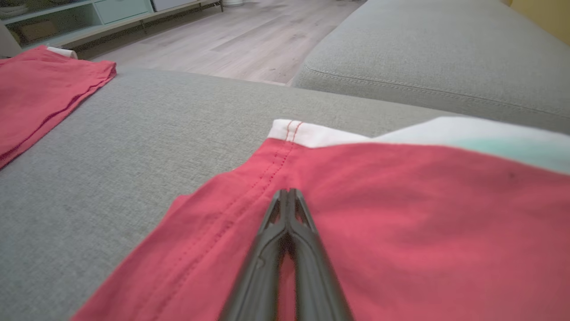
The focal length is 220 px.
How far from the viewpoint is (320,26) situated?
1.814 meters

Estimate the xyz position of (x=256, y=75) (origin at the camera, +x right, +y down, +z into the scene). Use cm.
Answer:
(-15.4, -55.1, 117.6)

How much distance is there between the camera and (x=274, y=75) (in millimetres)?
1171

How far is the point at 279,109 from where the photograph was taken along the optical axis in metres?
0.202

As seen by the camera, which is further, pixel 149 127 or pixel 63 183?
pixel 149 127

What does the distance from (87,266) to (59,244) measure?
2.6cm

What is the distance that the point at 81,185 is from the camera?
0.135 m

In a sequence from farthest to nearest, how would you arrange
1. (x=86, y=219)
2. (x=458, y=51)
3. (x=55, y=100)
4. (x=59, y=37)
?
(x=59, y=37) > (x=458, y=51) > (x=55, y=100) > (x=86, y=219)

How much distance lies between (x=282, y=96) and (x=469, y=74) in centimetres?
29.9

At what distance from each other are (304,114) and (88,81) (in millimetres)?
278

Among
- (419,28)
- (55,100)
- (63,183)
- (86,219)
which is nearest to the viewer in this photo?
(86,219)

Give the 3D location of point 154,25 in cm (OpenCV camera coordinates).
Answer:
(-129.5, -151.2, 210.7)

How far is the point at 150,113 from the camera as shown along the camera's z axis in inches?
7.80

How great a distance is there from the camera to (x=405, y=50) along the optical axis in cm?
36.6

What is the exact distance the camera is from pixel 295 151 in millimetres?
144

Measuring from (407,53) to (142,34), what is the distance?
234.4 cm

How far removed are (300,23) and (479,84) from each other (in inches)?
80.12

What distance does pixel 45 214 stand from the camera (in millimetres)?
121

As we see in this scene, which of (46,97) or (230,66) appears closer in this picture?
(46,97)

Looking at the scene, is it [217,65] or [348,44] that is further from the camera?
[217,65]

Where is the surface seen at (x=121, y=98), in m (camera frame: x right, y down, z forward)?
(-0.174, -0.085, 0.229)

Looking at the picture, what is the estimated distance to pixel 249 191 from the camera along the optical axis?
0.363ft

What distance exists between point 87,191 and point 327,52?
414 millimetres
